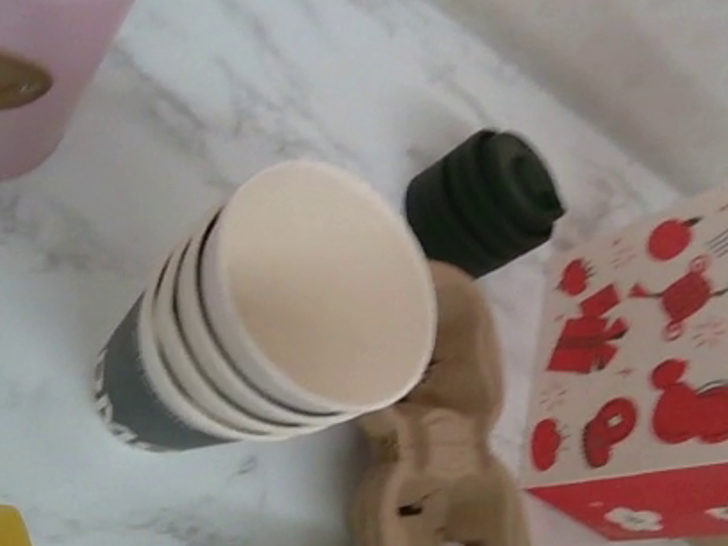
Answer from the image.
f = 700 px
Question: Let me know the depth of the spot at pixel 313,329. Measure in centimetres.
Answer: 29.4 centimetres

Question: Depth check: is the spot at pixel 106,334 in front of the spot at pixel 132,120 from the camera's point of view? True or false?
Answer: True

Question: the depth at the spot at pixel 29,181 in centimetres?
Answer: 34.8 centimetres

Question: Estimate the distance from the camera to the spot at pixel 484,197. Measure in centimetres.
Answer: 45.4 centimetres

Question: the depth at the spot at pixel 402,502 in centimetres?
Answer: 37.6 centimetres

Question: Can you measure the spot at pixel 421,359 to the spot at pixel 106,334 in centimetres?
Answer: 17.7 centimetres

Question: Camera distance of the spot at pixel 421,359 in centimetres?
Answer: 24.4 centimetres

